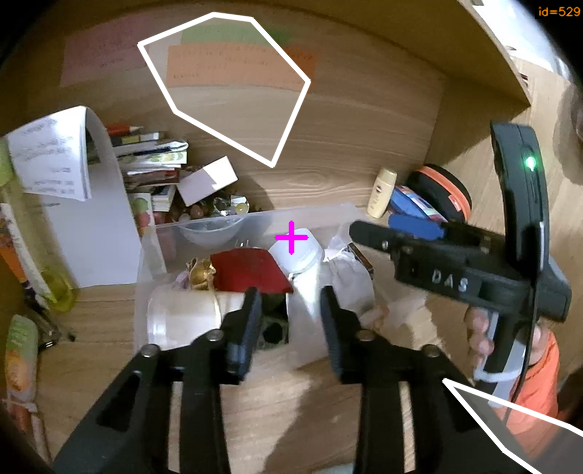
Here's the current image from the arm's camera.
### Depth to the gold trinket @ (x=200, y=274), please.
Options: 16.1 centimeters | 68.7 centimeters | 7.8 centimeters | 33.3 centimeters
16.1 centimeters

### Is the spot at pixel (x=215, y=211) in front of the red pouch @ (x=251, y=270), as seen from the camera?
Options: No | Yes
No

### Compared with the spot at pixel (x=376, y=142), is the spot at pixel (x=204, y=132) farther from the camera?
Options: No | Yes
No

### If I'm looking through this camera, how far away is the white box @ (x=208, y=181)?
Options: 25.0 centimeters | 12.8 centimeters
25.0 centimeters

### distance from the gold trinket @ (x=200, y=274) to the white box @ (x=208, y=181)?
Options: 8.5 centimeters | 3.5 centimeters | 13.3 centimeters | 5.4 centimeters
13.3 centimeters

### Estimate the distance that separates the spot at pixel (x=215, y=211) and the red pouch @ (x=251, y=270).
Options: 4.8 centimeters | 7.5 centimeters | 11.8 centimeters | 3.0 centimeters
11.8 centimeters

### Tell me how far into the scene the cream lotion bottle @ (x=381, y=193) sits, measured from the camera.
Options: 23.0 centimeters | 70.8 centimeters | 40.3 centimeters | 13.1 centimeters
40.3 centimeters

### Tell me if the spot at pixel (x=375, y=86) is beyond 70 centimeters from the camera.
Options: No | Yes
No

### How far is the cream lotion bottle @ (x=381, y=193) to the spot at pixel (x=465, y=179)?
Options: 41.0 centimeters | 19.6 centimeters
19.6 centimeters

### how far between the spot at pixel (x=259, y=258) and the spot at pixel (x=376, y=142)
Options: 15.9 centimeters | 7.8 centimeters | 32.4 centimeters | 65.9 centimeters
32.4 centimeters

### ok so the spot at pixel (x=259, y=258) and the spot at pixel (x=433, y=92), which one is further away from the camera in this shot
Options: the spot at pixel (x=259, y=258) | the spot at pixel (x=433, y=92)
the spot at pixel (x=433, y=92)

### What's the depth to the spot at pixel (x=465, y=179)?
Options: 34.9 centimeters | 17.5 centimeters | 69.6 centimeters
34.9 centimeters

